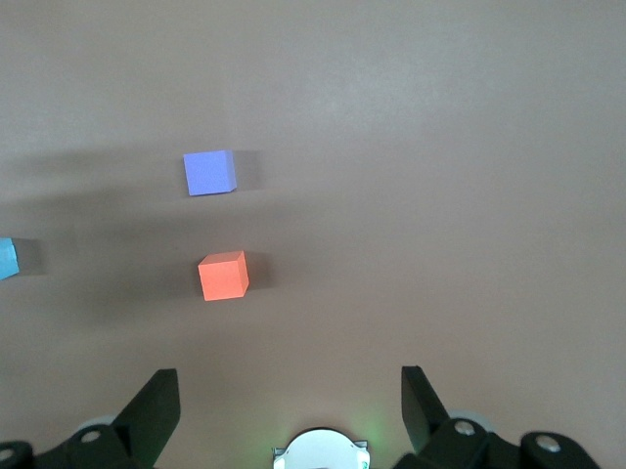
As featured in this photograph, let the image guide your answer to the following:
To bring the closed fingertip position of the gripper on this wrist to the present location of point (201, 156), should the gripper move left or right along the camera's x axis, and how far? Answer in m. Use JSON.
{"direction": "left", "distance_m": 0.151}

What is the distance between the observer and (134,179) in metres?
0.602

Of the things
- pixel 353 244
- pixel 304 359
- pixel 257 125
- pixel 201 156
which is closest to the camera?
pixel 201 156

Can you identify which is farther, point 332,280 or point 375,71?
point 332,280

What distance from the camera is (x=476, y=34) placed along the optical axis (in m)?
0.560

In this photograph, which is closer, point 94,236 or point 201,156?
point 201,156

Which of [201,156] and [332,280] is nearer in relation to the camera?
[201,156]

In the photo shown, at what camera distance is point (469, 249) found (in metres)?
0.639

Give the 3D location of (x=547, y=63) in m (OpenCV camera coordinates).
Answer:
(0.353, -0.264, 0.570)

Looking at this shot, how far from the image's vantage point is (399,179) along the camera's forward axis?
0.609 metres

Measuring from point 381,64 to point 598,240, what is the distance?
1.544 feet

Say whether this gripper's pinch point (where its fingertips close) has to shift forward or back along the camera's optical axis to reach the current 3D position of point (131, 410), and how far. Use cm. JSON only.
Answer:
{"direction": "back", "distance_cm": 4.6}

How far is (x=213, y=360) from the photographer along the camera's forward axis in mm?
680

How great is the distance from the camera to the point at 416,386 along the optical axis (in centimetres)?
12.9

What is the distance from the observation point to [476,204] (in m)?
0.621

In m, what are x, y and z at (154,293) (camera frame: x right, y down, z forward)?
(-0.277, 0.099, 0.648)

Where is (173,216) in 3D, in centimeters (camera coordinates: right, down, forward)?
(-23.2, -3.2, 61.8)

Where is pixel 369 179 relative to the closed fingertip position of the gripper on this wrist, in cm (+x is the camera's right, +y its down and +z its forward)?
(9.7, -15.1, 44.5)

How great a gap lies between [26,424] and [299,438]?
51.2cm

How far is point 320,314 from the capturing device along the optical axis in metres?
0.663

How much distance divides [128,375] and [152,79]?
0.514 meters

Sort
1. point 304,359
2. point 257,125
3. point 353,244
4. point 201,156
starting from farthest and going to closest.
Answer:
point 304,359, point 353,244, point 257,125, point 201,156

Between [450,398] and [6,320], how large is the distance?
31.90 inches

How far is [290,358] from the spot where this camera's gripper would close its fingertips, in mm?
544

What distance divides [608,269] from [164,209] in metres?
0.762

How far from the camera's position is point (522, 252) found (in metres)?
0.642

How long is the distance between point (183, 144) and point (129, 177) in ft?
0.340
